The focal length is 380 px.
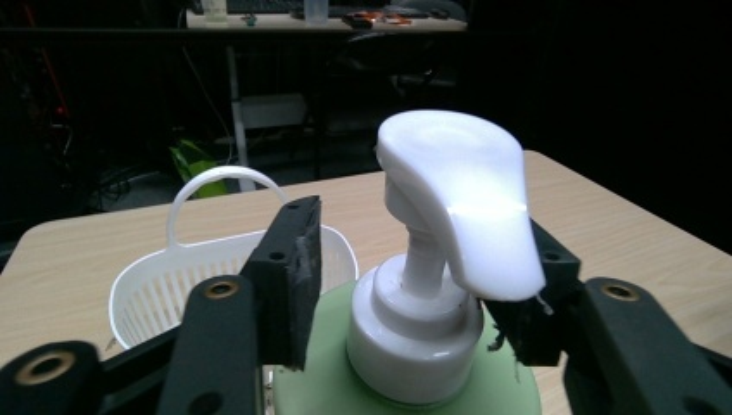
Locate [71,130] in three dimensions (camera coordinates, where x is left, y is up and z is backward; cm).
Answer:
(125.4, 32.9, -158.3)

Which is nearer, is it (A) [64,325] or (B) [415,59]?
(A) [64,325]

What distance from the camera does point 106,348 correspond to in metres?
0.314

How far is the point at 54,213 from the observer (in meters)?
1.311

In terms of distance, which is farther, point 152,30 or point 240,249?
point 152,30

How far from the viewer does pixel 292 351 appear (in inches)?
3.05

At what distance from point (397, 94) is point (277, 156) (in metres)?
0.756

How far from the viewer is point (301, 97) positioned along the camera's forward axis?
67.43 inches

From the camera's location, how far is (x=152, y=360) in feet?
0.215

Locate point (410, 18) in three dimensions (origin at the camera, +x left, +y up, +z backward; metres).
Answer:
(-0.167, 0.717, -1.413)

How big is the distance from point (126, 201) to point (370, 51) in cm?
120.6

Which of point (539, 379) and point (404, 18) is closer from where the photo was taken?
point (539, 379)

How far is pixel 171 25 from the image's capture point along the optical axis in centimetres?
144.9

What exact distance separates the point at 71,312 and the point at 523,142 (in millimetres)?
1548

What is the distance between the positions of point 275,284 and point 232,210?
45.4cm

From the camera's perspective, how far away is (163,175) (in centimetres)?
177.9

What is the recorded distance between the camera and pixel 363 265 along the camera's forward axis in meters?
0.421
